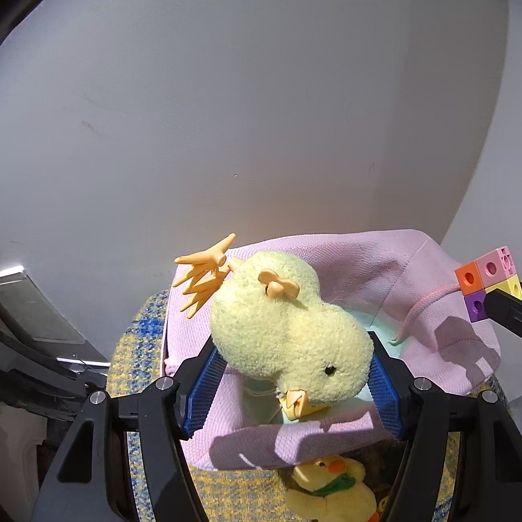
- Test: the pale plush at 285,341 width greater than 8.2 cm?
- no
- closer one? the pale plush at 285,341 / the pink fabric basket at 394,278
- the pale plush
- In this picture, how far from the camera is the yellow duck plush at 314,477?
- approximately 17.8 cm
